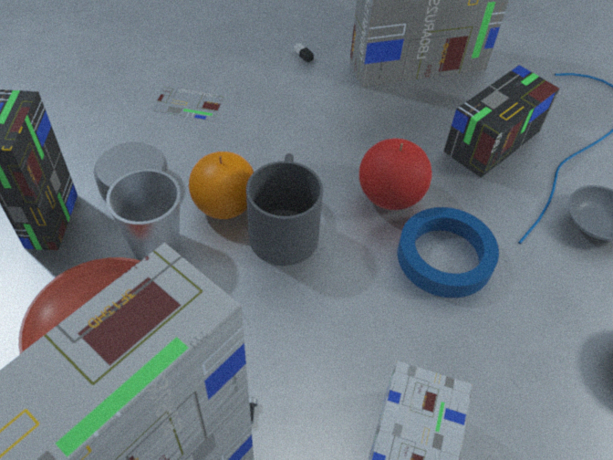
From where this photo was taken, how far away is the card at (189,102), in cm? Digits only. 84.8
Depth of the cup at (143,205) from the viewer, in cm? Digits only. 68.5
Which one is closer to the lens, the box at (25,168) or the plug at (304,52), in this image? box
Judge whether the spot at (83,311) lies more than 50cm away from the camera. No
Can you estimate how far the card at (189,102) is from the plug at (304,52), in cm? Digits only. 18.7
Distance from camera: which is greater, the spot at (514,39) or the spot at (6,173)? spot at (514,39)
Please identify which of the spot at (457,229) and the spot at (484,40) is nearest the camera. spot at (457,229)
